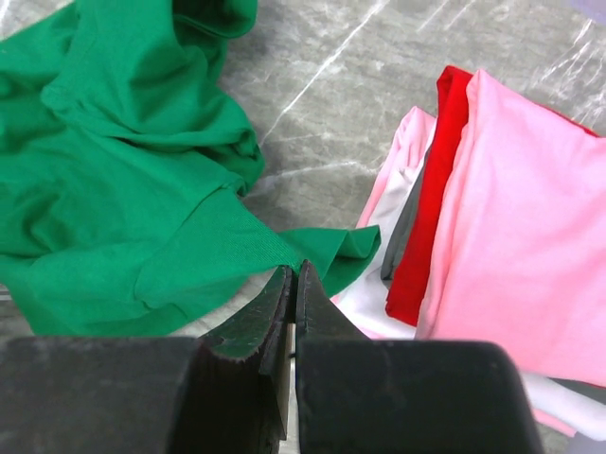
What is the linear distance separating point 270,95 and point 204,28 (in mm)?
73

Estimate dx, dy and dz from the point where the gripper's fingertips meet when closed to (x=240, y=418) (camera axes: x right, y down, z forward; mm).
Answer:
(-5, 9, -97)

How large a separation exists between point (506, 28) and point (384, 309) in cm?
27.9

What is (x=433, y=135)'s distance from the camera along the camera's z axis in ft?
1.031

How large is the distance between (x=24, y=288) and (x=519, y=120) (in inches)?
14.96

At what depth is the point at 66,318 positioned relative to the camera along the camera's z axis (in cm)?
26.0

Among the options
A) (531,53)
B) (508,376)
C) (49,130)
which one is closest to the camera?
(508,376)

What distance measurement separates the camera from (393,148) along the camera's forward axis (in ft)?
1.074

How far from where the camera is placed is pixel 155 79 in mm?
256

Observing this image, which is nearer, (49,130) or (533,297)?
(533,297)

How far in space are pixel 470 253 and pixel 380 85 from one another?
7.04 inches

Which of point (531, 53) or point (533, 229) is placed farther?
point (531, 53)

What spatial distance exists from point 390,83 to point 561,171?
0.157 metres

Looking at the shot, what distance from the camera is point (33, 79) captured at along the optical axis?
0.273 metres

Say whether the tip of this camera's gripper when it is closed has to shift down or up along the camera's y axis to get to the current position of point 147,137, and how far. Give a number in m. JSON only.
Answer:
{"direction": "up", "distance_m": 0.078}

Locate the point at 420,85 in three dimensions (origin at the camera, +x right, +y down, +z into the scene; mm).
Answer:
(100, -126, 336)

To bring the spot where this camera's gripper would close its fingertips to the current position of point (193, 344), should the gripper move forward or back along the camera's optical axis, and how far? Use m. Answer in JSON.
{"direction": "back", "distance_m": 0.115}

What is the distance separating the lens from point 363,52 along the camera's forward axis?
33.1 cm

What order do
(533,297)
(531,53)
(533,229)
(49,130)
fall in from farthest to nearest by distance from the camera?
1. (531,53)
2. (49,130)
3. (533,229)
4. (533,297)

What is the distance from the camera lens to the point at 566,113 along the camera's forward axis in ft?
1.134

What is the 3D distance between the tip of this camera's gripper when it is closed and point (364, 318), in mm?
171

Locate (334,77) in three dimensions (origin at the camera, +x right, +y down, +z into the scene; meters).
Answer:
(0.022, -0.132, 0.331)

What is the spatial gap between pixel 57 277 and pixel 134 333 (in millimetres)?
74

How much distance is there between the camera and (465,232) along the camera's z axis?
0.235m

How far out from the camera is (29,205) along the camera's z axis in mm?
277

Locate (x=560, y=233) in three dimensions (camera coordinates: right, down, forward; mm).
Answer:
(178, 6, 263)

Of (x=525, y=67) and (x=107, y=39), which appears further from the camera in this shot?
(x=525, y=67)
